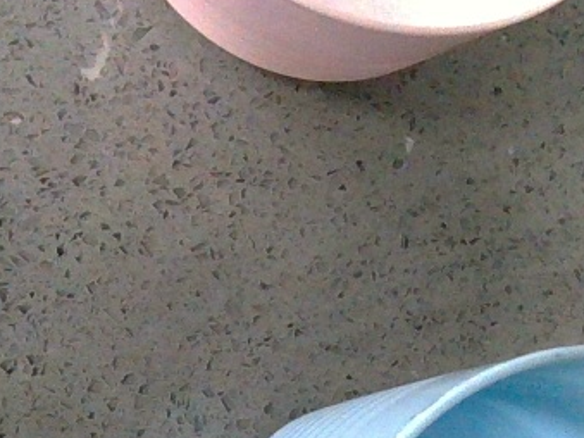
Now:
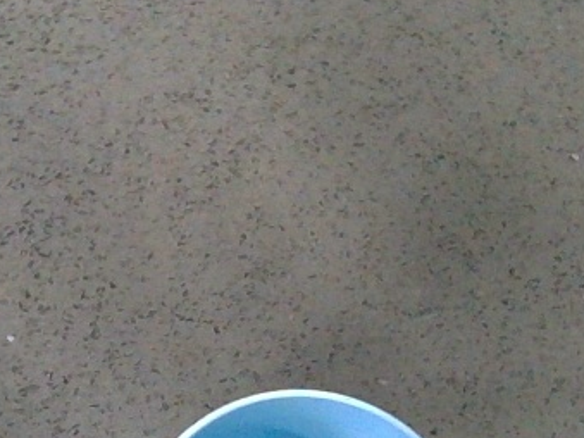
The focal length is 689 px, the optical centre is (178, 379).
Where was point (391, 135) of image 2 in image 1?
out of view
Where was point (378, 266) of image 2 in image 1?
out of view
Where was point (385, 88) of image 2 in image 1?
out of view
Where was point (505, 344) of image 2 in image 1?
out of view
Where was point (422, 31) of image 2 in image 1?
out of view
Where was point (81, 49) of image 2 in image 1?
out of view
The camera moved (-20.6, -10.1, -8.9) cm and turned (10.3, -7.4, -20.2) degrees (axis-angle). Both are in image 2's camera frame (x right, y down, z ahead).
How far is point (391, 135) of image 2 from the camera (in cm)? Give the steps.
In image 1: out of view, so can't triangulate
Depth by eye ≈ 27.0 cm
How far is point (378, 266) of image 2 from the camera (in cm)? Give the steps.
In image 1: out of view, so can't triangulate
Depth by eye ≈ 25.9 cm
